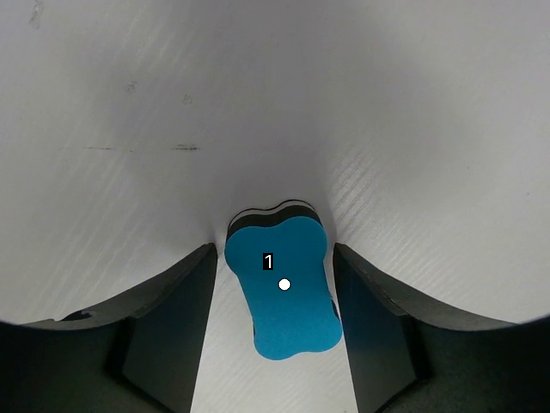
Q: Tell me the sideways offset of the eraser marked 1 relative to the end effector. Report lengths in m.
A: 0.005 m right
